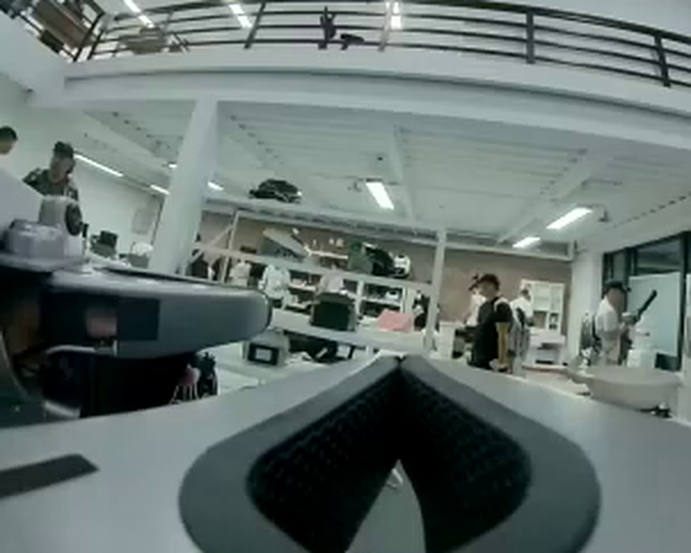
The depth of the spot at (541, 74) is 1.79 m.
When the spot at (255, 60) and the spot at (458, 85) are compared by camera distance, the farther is the spot at (255, 60).
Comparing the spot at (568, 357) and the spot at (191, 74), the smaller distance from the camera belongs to the spot at (191, 74).
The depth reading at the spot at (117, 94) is 2.85 m.
